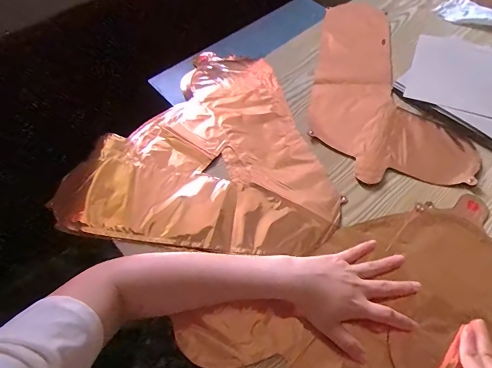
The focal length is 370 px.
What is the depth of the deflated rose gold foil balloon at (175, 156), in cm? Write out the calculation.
Edges: (48, 203), (342, 203)
Actual size ≈ 46.7 cm
Size in pixels = 342 − 48 = 294 px
Distance = focal length × actual size / size in pixels = 370 × 46.7 / 294 = 58.8 cm
